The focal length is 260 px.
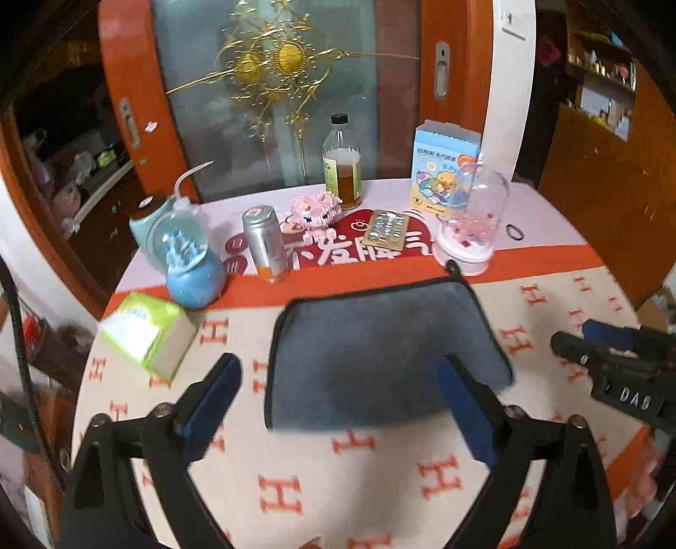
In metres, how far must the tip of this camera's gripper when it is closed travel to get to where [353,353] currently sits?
0.184

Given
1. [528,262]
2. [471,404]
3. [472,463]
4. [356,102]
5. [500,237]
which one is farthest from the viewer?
[356,102]

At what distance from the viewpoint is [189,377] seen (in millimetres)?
302

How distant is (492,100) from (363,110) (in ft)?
1.149

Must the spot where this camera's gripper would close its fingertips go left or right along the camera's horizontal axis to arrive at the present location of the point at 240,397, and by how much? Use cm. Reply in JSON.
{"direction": "left", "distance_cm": 11.9}

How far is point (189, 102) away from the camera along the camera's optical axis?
43.1 centimetres

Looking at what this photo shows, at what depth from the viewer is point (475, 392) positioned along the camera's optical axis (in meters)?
0.078

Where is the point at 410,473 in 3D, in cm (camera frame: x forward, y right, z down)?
(21.8, 8.0, 20.1)

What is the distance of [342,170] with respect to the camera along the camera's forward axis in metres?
0.457

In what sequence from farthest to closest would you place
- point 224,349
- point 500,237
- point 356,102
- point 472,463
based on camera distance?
point 356,102 > point 500,237 > point 224,349 > point 472,463

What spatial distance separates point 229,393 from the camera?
94 mm

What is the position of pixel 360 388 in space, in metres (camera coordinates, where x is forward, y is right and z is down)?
(0.275, 0.026, 0.114)

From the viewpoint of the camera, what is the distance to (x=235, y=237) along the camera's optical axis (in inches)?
19.50

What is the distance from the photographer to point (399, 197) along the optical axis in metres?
0.560

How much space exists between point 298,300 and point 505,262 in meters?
0.374

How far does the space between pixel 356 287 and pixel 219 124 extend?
523 mm

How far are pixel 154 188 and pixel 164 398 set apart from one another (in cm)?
60.0

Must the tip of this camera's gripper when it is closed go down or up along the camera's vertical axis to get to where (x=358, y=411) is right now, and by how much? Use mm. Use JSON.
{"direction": "down", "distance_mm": 99}

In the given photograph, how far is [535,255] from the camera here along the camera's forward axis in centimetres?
41.8

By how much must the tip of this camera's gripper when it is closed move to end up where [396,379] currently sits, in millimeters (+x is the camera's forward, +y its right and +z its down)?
(149, 69, 72)

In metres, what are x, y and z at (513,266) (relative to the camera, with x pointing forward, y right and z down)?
(0.401, 0.329, -0.037)

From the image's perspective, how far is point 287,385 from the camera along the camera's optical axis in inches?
10.99

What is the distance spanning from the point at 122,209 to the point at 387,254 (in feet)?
5.221

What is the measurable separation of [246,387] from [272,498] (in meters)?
0.143

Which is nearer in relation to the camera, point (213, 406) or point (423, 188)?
point (213, 406)

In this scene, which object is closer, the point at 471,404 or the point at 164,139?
the point at 471,404
